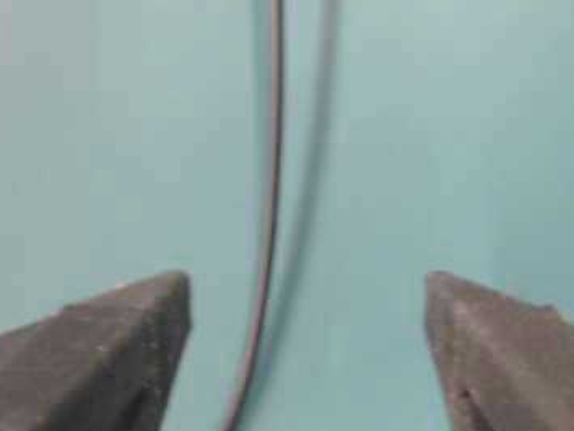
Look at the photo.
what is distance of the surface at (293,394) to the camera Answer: about 25.1 centimeters
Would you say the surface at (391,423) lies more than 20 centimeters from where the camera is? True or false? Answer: true
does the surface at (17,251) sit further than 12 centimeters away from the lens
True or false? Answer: true
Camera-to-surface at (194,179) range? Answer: about 26.9 centimeters
